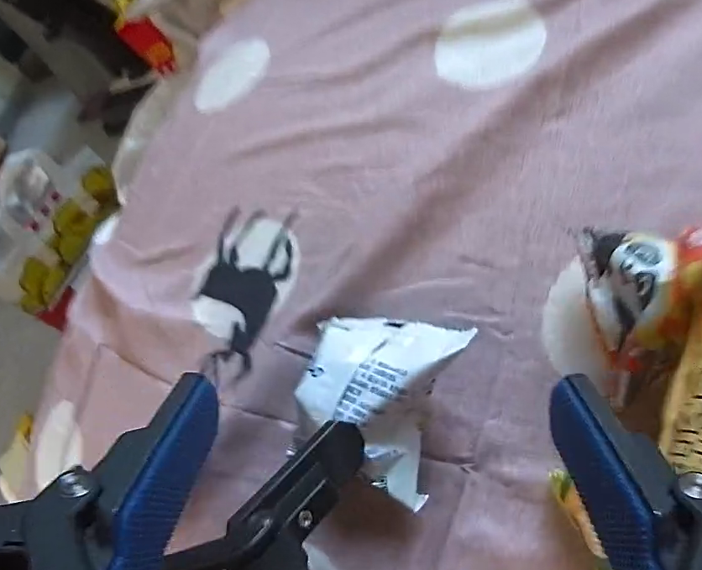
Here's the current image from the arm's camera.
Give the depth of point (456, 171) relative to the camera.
Approx. 24.2 cm.
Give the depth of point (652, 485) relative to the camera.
Approx. 7.2 cm.
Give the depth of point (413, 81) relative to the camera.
Approx. 28.3 cm.
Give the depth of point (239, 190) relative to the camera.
Approx. 31.0 cm.
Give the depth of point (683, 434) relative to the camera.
Approx. 11.7 cm.
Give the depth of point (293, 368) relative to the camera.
Approx. 24.3 cm.
